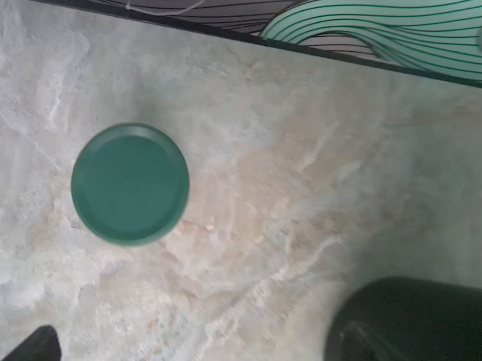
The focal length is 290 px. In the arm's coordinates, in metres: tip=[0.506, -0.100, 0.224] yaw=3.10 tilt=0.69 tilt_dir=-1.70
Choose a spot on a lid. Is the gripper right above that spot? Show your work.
Lid: at (129, 184)
Spot straight below the gripper: (185, 269)
Offset right in the image ≈ -0.042 m
Offset up in the image ≈ 0.063 m
Image right, in the arm's axes = (cos(yaw), sin(yaw)) = (cos(3.10), sin(3.10)) = (-0.999, 0.042)
Image up, in the arm's axes = (-sin(yaw), cos(yaw)) = (-0.042, -0.999)
Move = offset right × image right + offset up × image up = -0.042 × (-0.999, 0.042) + 0.063 × (-0.042, -0.999) = (0.039, -0.065) m
Target = tip + move = (0.506, -0.100) + (0.039, -0.065) = (0.545, -0.165) m
Distance to move = √(0.039² + (-0.065)²) = 0.076 m
Lined up (within 0.02 m)? 0.076 ≥ 0.02, so no
